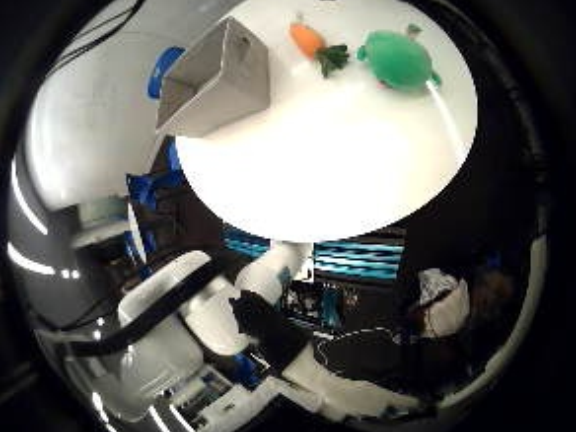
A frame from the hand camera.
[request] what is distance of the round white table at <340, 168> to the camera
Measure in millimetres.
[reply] roughly 286 millimetres
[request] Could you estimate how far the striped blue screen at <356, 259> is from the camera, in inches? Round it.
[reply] roughly 15 inches
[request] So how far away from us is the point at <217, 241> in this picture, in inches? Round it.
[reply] roughly 75 inches
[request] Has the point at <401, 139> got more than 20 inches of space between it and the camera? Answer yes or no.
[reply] no
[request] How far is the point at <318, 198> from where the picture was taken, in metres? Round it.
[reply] roughly 0.32 metres
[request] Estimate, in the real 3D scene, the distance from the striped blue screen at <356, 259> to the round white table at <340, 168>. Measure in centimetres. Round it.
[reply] roughly 25 centimetres
